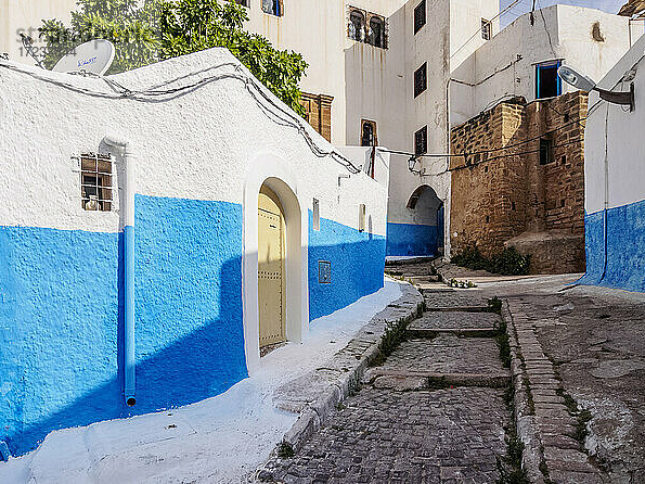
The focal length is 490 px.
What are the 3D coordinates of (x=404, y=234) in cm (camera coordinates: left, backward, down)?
(-356, -2128, -30)

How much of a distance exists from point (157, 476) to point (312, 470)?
2.96 feet

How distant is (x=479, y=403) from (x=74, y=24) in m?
7.48

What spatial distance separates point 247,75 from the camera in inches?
176

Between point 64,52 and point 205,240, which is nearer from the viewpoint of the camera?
point 205,240

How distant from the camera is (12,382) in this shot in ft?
9.61

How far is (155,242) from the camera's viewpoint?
3.66 meters

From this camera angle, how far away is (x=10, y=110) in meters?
3.00

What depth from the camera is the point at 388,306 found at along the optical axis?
9124 millimetres

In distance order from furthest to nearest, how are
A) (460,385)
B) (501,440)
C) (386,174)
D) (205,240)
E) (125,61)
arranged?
(386,174), (125,61), (460,385), (205,240), (501,440)

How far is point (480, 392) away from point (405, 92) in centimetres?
1905

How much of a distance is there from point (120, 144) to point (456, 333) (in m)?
5.37

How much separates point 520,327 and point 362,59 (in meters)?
16.3

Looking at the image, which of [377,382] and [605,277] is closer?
[377,382]

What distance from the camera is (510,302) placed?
29.1 ft

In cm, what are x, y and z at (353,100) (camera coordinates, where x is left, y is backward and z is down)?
(-128, -2009, -577)

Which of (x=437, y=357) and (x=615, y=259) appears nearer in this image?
(x=437, y=357)

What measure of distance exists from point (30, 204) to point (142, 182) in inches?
29.7

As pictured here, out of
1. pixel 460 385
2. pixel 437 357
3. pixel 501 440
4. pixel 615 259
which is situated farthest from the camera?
pixel 615 259

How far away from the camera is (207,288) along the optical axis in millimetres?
4028

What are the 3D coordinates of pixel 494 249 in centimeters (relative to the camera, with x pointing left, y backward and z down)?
(-563, -1609, 23)

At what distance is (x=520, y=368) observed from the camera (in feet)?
15.3

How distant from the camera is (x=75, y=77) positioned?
333 cm
